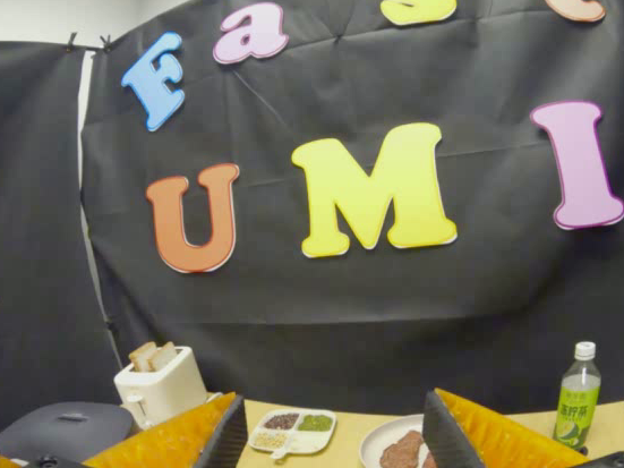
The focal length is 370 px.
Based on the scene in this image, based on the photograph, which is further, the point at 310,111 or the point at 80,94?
the point at 80,94

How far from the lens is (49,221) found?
91.3 centimetres

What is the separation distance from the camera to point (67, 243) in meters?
0.93

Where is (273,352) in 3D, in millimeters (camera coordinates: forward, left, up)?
(869, 100, -339)

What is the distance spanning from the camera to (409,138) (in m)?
0.76

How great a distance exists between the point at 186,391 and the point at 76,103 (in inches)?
41.80

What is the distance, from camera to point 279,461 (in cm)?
51.6

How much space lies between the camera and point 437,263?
732 mm

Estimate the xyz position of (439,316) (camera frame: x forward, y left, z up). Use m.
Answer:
(0.724, -0.274, -0.199)

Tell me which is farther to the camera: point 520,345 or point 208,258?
point 208,258

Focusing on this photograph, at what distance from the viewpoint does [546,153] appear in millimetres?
637

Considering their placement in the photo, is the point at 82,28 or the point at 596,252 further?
the point at 82,28

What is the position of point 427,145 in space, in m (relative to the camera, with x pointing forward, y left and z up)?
(0.748, -0.250, 0.223)

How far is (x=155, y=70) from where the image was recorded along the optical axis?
956mm

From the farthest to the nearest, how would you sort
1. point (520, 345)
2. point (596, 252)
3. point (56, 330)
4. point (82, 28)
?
point (82, 28), point (56, 330), point (520, 345), point (596, 252)

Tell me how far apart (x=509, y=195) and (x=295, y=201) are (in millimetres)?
484

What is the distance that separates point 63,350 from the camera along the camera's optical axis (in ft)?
2.97

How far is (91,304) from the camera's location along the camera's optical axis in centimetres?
93.4

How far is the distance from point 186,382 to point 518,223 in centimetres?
81.3

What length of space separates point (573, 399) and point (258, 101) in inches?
38.37

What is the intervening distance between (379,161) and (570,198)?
0.43 meters

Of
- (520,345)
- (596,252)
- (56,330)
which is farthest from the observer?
(56,330)

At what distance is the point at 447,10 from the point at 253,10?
55.2 cm
